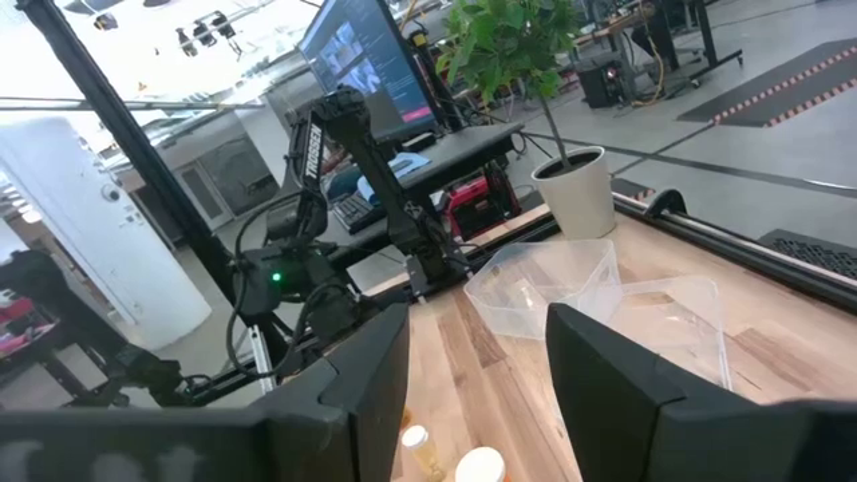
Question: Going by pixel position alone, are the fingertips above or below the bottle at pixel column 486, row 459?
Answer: above

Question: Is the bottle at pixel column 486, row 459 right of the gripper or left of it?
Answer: right

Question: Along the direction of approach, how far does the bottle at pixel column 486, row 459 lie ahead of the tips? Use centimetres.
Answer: 19.5

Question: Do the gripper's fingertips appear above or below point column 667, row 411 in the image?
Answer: above

